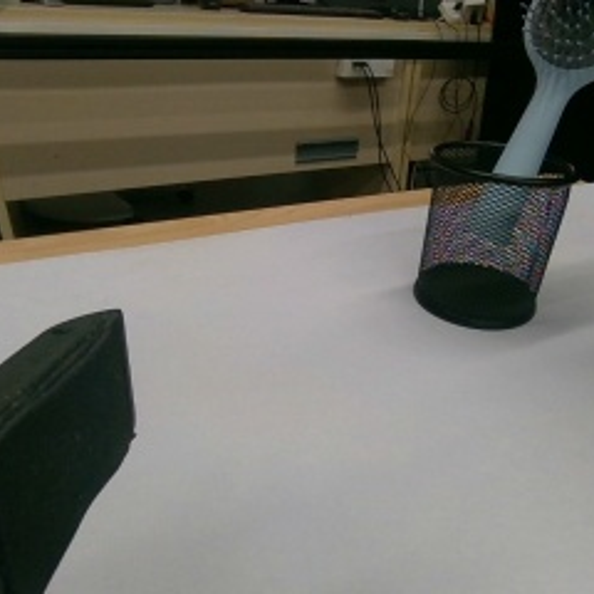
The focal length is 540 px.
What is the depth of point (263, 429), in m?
0.25
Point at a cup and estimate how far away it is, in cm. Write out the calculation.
Pixel: (493, 214)
Edges: (464, 326), (501, 177)
Size in the image = √((501 - 464)² + (326 - 177)²) = 154 px
Real size ≈ 9.5 cm
Depth = focal length · real size / size in the image = 540 · 9.5 / 154 = 33.3 cm
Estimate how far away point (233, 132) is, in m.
1.47
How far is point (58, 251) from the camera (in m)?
0.45
